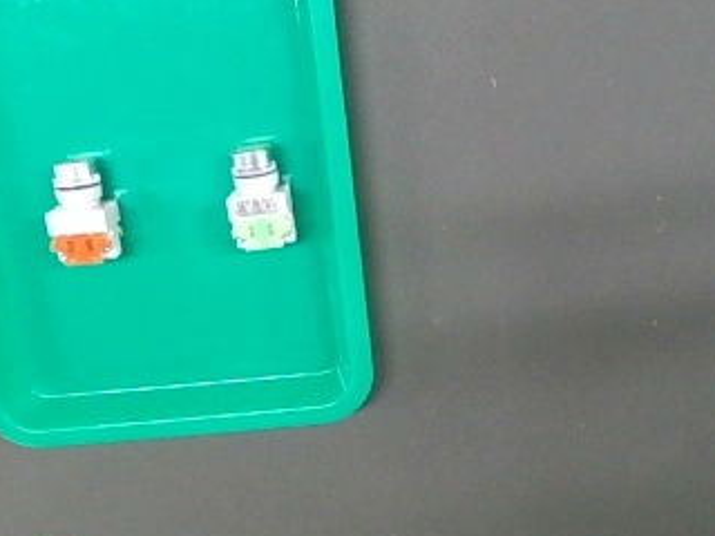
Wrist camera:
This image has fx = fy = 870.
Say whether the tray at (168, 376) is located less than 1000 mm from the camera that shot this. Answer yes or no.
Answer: yes
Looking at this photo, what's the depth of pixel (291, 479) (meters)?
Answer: 0.624 m
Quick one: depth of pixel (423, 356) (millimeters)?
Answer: 593 mm
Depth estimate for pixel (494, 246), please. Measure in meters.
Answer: 0.569 m
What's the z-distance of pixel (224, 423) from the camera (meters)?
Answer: 0.583 m
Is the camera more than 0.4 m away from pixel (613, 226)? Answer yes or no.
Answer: yes
